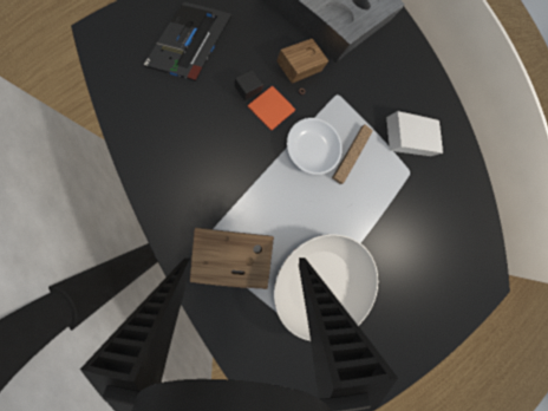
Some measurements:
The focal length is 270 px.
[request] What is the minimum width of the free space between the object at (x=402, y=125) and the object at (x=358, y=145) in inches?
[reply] around 1.6 in
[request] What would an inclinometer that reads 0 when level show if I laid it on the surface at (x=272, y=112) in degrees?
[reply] around 0 deg
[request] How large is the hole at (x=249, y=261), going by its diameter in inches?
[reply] around 0.5 in
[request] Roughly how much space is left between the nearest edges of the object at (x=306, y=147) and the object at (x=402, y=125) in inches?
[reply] around 4.3 in
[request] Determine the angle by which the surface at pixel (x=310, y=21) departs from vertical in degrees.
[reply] around 0 deg
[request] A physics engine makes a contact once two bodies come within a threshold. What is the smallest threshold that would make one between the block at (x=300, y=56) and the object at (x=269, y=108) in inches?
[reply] around 1.3 in
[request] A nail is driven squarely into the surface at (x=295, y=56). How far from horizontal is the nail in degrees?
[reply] around 89 deg
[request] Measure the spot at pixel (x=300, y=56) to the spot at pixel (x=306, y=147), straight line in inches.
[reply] around 6.1 in
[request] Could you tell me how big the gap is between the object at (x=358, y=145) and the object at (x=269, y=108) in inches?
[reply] around 4.4 in
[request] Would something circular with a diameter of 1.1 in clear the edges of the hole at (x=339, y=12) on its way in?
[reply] yes
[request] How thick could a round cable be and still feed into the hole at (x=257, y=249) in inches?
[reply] around 0.5 in
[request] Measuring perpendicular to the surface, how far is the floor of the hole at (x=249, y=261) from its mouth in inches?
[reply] around 0.2 in
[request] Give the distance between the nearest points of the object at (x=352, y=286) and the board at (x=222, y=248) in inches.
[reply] around 0.6 in
